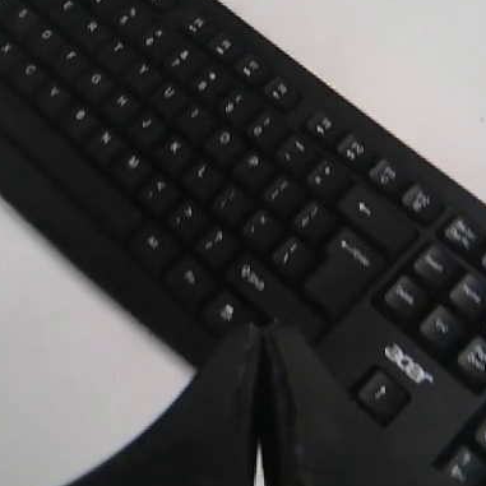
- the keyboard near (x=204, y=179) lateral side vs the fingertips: left
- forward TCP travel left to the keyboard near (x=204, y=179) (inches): 7.1
